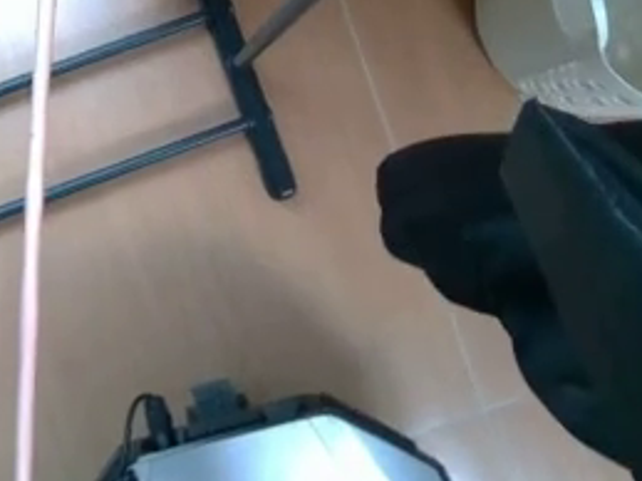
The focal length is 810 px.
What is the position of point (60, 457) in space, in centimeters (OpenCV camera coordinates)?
(-37.0, 31.1, 114.4)

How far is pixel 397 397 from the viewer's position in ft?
4.107

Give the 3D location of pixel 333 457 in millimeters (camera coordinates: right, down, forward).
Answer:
(10, 241, 958)

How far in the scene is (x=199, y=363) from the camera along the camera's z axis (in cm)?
117.9

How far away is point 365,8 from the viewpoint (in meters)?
1.206

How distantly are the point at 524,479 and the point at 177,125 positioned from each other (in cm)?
72.9

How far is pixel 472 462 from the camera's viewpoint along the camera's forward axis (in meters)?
1.287

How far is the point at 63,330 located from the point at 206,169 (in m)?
0.310

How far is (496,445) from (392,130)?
48.7 cm

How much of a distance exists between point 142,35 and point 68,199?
0.258 m

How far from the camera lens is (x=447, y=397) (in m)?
1.270

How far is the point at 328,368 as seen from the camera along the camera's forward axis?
4.017ft

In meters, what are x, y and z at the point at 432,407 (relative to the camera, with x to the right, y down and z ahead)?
(0.155, 0.240, 1.266)

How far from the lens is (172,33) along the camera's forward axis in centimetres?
113.3

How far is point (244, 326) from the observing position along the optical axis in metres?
1.190

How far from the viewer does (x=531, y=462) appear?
4.289ft

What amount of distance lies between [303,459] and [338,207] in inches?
15.61

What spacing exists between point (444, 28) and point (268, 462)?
0.678 metres
